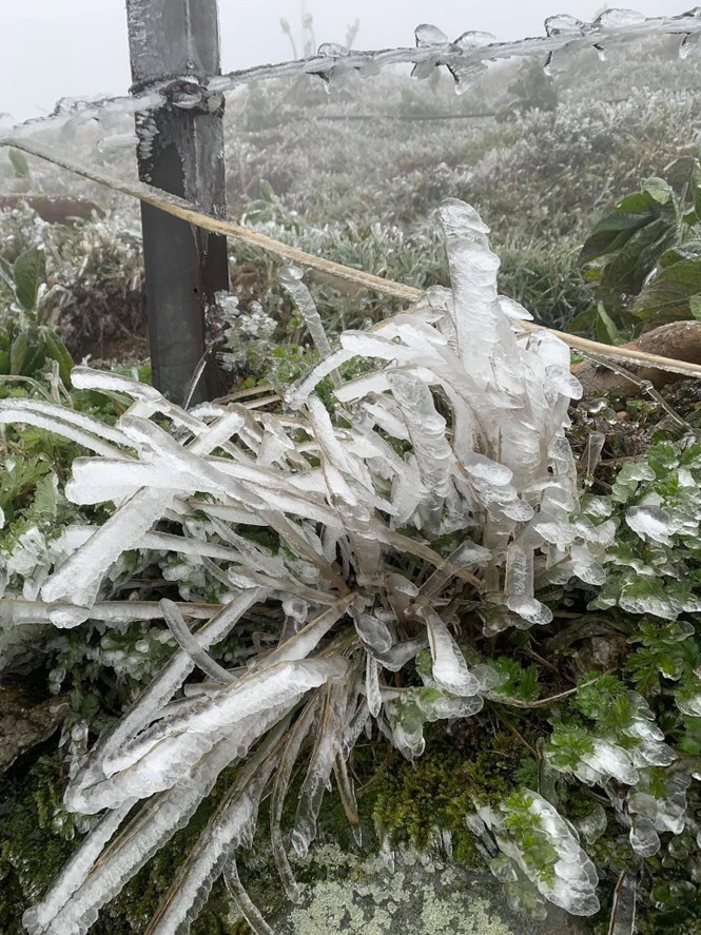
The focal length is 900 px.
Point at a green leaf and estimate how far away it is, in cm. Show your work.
Location: (635, 263)
Opposite edges: (603, 302), (668, 220)
Size in the image = √((668 - 603)² + (302 - 220)²) = 105 px
True size ≈ 9.3 cm
Depth = focal length · true size / size in the image = 900 · 9.3 / 105 = 79.7 cm
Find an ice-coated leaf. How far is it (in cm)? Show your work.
Location: (213, 724)
Opposite edges: (112, 783), (339, 659)
Size in the image = √((339 - 112)² + (783 - 659)²) = 259 px
True size ≈ 10.3 cm
Depth = focal length · true size / size in the image = 900 · 10.3 / 259 = 35.8 cm
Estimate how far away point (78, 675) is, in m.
0.49
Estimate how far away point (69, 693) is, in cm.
49.1
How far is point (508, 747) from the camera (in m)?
0.43
